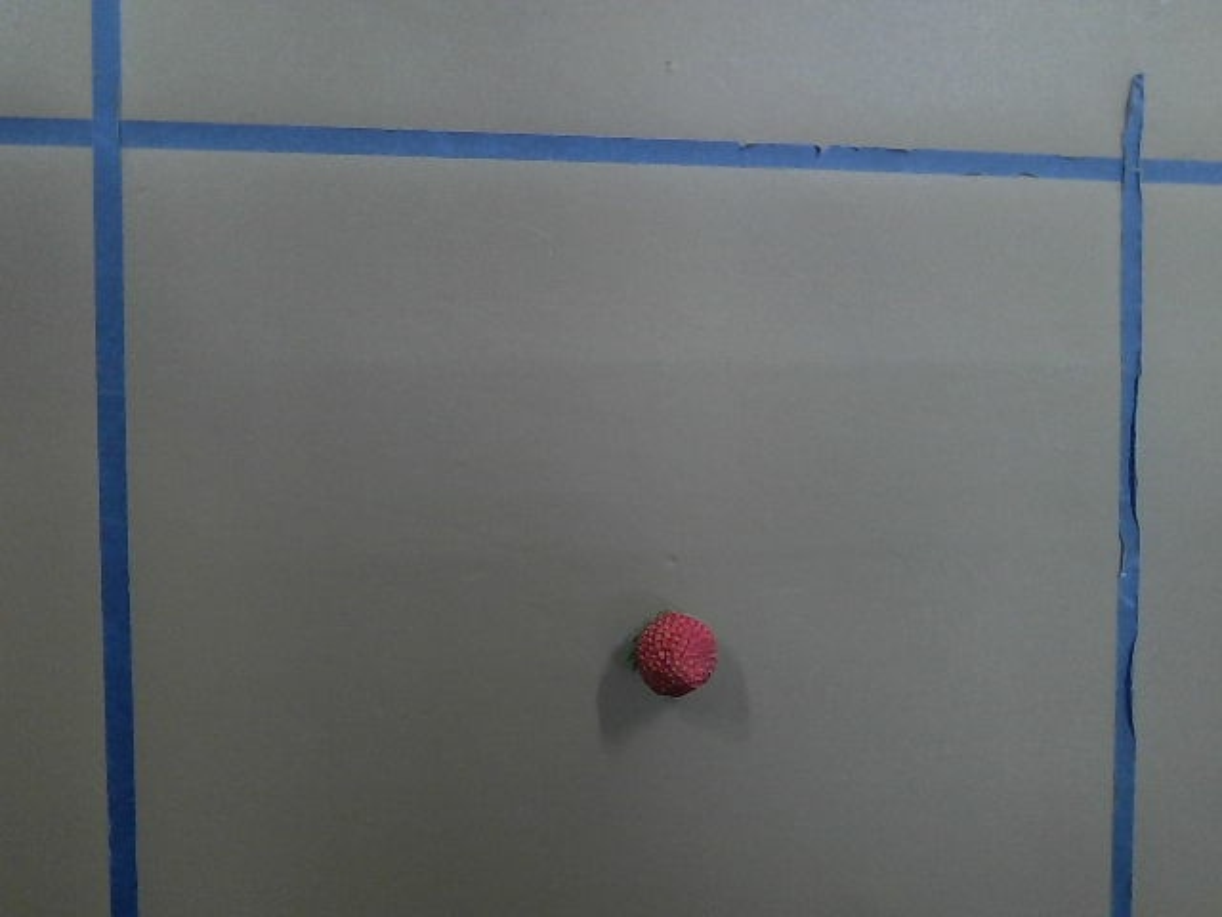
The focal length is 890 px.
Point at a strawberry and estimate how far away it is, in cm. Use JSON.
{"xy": [676, 644], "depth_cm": 32.0}
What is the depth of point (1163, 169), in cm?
36.8
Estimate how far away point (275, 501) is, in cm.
32.8
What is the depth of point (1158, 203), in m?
0.369
